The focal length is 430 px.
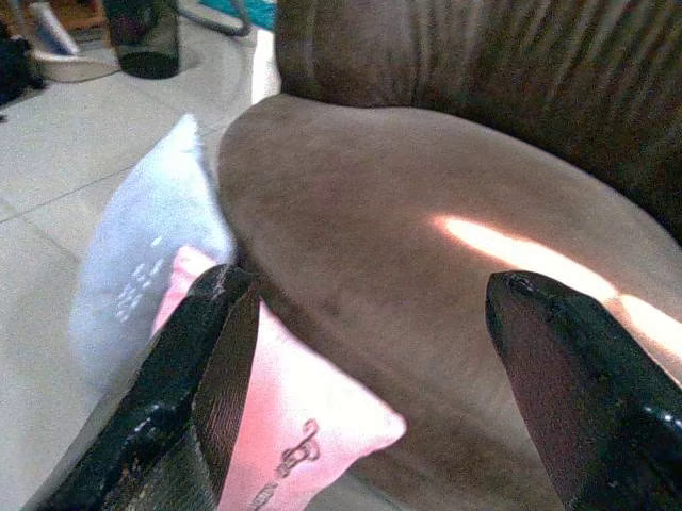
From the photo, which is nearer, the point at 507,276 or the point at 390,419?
the point at 507,276

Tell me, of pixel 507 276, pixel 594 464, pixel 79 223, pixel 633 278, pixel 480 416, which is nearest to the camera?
pixel 594 464

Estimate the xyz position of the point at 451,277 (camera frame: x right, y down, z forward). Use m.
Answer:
(0.100, 0.023, 0.395)

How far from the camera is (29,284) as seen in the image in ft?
2.57

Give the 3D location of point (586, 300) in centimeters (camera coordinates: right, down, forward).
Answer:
(4.4, 0.9, 7.7)

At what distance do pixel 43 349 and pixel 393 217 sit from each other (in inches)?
24.53

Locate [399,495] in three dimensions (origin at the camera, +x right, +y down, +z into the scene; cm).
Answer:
(6.7, 28.3, 50.1)

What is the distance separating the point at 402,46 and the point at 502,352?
2.123 ft

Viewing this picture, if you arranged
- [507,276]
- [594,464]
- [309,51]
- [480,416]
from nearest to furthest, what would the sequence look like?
[594,464]
[507,276]
[480,416]
[309,51]

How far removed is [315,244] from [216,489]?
1.144ft

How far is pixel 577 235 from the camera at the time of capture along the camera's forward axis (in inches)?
18.74

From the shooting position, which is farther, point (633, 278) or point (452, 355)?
point (633, 278)

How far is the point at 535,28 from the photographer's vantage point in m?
0.63

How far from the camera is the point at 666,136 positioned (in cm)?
58.3

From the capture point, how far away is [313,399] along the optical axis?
361mm

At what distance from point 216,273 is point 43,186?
109.7 centimetres

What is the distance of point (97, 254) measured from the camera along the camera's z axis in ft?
1.75

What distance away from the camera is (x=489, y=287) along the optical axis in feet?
0.34

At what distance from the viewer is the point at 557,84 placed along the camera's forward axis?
2.098 feet

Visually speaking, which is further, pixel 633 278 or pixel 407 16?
pixel 407 16

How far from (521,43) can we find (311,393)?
1.941ft

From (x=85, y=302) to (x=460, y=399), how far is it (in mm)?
468

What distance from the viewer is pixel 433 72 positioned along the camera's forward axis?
0.69 meters
